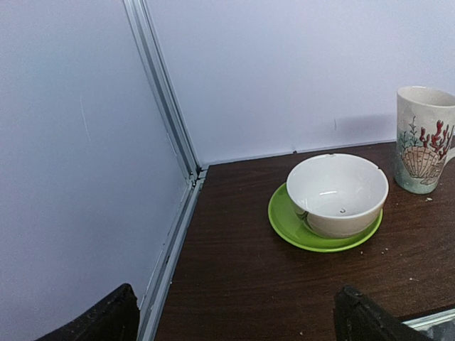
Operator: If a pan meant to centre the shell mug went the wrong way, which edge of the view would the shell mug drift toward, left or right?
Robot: Right
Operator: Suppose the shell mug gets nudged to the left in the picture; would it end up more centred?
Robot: Yes
